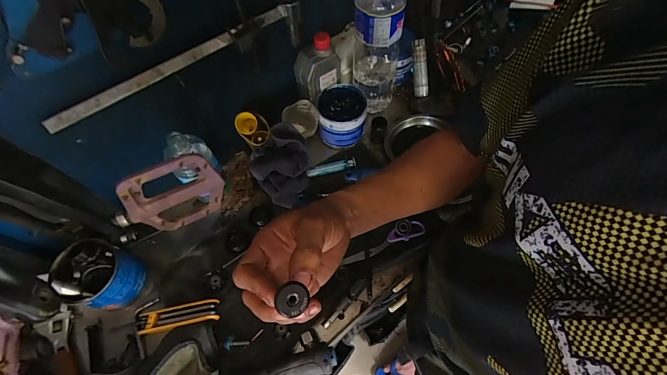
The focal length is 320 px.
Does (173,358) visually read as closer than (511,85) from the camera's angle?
No

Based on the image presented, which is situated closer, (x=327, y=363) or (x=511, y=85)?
(x=511, y=85)

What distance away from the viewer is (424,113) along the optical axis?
69.2 centimetres

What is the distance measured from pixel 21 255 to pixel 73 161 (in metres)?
0.17

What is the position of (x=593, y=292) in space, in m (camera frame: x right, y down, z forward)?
(0.169, 0.069, 0.204)

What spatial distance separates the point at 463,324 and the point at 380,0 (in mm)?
527

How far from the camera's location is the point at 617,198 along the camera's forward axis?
181 millimetres

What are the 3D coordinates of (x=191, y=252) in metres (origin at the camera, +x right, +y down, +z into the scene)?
(-0.261, 0.120, 0.592)

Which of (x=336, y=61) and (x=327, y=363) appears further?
(x=336, y=61)

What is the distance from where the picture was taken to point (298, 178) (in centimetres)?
60.8

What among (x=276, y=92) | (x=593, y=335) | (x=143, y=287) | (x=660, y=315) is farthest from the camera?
(x=276, y=92)

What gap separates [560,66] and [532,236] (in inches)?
5.13

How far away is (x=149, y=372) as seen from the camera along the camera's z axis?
467 millimetres

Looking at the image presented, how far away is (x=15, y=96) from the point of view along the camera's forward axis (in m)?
0.41

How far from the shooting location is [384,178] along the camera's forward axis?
1.260 ft

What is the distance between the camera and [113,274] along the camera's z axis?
0.51 metres

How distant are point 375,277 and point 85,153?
0.52m

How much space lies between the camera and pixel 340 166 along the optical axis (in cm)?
65.6

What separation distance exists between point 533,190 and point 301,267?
18.9 centimetres

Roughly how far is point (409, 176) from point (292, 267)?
0.658 feet

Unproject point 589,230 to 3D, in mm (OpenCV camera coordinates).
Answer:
(159, 27, 196)

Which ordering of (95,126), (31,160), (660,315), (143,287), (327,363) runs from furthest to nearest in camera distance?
(143,287), (95,126), (327,363), (31,160), (660,315)

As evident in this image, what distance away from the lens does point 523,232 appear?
24.5 centimetres
